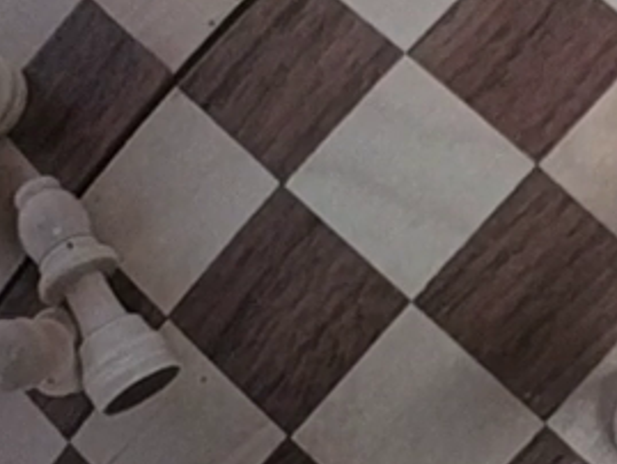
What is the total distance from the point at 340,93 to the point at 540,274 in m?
0.046

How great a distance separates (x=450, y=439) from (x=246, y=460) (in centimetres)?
3.5

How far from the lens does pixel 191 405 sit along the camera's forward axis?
0.436 ft

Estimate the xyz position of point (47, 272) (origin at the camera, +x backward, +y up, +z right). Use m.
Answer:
(-0.127, -0.006, -0.044)

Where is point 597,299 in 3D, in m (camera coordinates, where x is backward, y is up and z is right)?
(-0.119, -0.011, 0.046)

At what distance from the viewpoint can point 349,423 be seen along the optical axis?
0.126 metres

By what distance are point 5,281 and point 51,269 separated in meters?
0.024

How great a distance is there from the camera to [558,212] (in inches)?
4.83

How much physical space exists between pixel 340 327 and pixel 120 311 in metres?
0.037

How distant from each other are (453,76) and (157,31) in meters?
0.056

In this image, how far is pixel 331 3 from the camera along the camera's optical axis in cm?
13.6

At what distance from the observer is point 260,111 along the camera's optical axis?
0.448ft

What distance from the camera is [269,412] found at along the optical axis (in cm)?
12.9

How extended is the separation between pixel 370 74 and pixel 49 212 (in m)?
0.060

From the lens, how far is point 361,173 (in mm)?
131

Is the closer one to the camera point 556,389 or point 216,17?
point 556,389

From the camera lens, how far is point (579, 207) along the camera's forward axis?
12.2 cm

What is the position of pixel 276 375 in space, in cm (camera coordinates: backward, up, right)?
(-13.0, -2.4, -0.6)

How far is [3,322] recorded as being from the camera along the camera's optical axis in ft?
0.381
